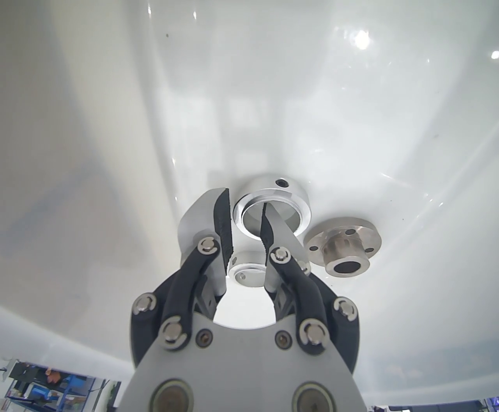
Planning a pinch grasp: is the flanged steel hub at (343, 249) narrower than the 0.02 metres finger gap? no
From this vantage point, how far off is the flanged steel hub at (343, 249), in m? 0.127
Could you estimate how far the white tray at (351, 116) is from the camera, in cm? 8.7
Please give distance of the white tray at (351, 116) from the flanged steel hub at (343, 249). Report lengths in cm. 8.4
